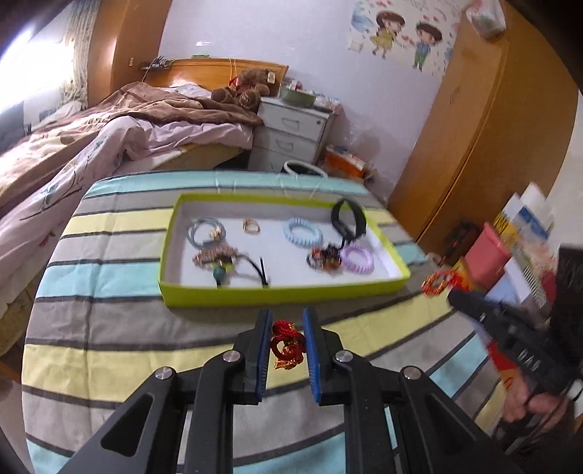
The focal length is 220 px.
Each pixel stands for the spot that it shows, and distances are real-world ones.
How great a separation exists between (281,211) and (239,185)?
103 millimetres

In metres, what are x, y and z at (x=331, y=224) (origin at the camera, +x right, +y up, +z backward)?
(0.066, 0.048, -0.346)

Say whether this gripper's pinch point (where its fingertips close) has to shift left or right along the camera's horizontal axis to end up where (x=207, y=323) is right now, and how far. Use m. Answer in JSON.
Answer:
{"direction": "left", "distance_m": 0.073}

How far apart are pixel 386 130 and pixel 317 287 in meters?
1.597

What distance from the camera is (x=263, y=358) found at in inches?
3.21

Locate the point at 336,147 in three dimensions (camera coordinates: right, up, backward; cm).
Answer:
(32.5, 74.4, -139.3)

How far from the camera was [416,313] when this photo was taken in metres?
0.256

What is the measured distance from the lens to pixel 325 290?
0.216m

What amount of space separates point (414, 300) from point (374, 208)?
0.761ft

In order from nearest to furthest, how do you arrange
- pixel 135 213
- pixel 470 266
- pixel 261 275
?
pixel 261 275, pixel 135 213, pixel 470 266

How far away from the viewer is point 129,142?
1.652 feet

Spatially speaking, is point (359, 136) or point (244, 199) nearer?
point (244, 199)

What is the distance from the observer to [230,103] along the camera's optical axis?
107.5 centimetres

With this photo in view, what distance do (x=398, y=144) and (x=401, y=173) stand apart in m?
0.228

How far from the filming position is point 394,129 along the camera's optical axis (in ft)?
4.269

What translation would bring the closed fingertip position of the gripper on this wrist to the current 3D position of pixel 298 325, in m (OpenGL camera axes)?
(0.009, -0.033, -0.079)

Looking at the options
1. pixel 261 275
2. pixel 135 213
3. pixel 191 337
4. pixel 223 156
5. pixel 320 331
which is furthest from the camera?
pixel 223 156

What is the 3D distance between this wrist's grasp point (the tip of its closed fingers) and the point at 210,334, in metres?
0.090

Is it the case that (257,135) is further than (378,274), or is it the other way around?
(257,135)

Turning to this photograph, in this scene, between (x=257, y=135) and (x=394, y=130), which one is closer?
(x=257, y=135)

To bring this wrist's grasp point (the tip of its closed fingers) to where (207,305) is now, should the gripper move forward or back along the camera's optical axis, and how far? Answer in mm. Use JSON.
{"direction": "forward", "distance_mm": 62}

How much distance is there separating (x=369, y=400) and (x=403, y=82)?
1.786 meters

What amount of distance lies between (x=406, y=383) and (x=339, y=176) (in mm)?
1497

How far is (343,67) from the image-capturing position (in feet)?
3.720

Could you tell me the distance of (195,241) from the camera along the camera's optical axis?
24.8cm

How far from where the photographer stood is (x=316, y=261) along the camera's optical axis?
266 millimetres

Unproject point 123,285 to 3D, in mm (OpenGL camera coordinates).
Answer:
(-168, -30, -181)
